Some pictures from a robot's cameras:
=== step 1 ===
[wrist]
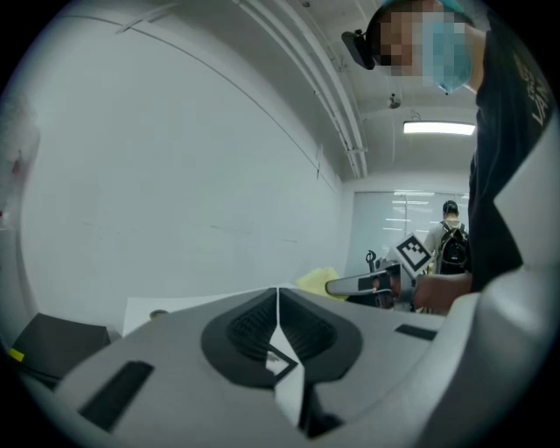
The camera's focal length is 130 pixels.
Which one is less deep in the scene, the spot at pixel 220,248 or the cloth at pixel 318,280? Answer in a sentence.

The cloth at pixel 318,280 sits closer.

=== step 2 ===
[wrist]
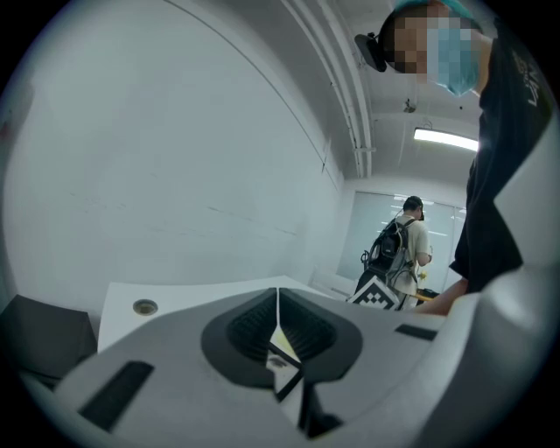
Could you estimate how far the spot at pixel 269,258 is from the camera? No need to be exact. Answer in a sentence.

It's roughly 1.1 metres from the lens.

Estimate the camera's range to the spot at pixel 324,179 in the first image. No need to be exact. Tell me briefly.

Looks like 1.9 metres.

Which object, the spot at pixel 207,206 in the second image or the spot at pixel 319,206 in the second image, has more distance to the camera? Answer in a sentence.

The spot at pixel 319,206 in the second image is more distant.

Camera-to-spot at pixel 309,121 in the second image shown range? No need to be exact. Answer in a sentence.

I'd say 1.2 metres.

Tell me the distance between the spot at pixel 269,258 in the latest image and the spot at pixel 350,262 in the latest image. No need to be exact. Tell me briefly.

Close to 1.9 metres.

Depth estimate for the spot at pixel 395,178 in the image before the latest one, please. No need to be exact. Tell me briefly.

Depth: 2.0 metres.

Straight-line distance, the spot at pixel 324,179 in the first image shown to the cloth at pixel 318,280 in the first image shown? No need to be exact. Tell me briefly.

Around 1.9 metres.

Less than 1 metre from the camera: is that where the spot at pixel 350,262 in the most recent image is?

no

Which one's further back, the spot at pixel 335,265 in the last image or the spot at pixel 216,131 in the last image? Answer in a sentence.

My answer is the spot at pixel 335,265 in the last image.

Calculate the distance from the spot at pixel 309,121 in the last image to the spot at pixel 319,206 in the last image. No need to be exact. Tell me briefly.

~1.1 metres

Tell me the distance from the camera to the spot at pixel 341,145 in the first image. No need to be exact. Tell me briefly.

Approximately 2.4 metres.

